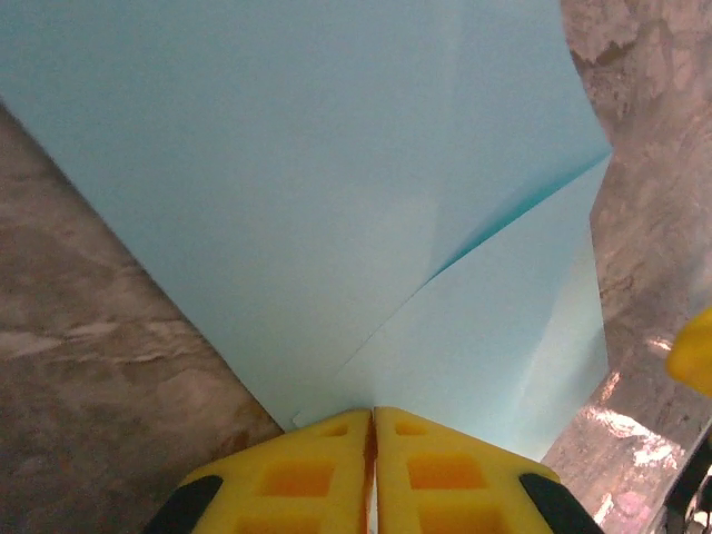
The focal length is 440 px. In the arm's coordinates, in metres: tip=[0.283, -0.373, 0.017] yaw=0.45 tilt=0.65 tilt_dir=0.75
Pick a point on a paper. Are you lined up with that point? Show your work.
Paper: pixel (295, 160)
Where the gripper would land if lowered straight down: (367, 431)
Offset right in the picture ≈ -0.015 m
Offset up in the picture ≈ 0.056 m
Picture right, in the arm's axes = (cos(yaw), sin(yaw)) = (cos(0.45), sin(0.45)) = (0.900, 0.435)
Picture up, in the arm's axes = (-sin(yaw), cos(yaw)) = (-0.435, 0.900)
Move = offset right · picture right + offset up · picture up = -0.015 · (0.900, 0.435) + 0.056 · (-0.435, 0.900) = (-0.038, 0.044) m
New position = tip + move = (0.283, -0.373) + (-0.038, 0.044) = (0.245, -0.329) m
Length of the move = √((-0.038)² + 0.044²) = 0.058 m
Lined up (within 0.02 m)? 0.058 ≥ 0.02, so no
